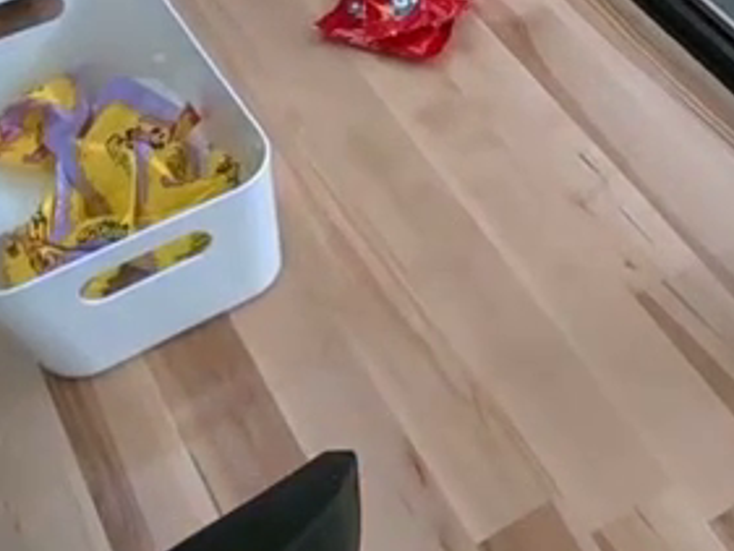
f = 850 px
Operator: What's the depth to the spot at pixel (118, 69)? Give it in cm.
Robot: 49.7
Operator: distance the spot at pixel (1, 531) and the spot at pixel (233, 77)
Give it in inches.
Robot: 11.3
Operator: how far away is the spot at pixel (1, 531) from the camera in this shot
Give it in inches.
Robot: 14.7
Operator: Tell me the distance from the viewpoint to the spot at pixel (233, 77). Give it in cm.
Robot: 53.1
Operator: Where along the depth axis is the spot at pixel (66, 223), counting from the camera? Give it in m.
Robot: 0.420
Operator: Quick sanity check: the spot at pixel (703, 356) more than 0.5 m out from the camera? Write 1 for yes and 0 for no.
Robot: 0
